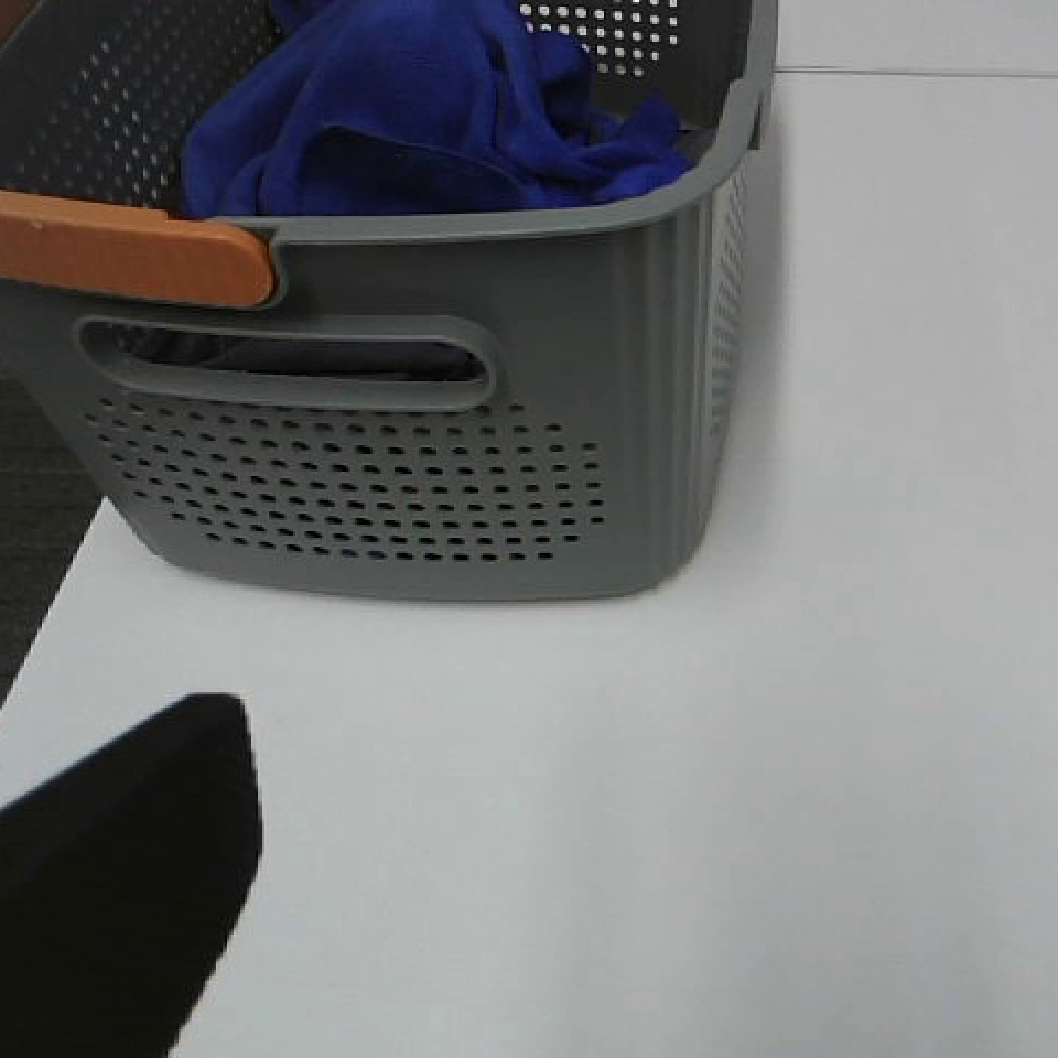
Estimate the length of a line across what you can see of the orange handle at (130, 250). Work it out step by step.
Physical size ≈ 2.4 cm
Edge pixels: (125, 295), (136, 207)
Size in the image = √((136 - 125)² + (295 - 207)²) = 89 px
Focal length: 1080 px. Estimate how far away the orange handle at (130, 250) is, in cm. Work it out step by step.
Distance from the camera = focal length × physical size / size in the image = 1080 × 2.4 / 89 = 29.1 cm
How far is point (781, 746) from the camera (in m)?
0.39
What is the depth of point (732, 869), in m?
0.36
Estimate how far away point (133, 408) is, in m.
0.35
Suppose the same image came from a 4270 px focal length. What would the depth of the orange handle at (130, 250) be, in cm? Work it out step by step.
Distance from the camera = focal length × physical size / size in the image = 4270 × 2.4 / 89 = 115.1 cm
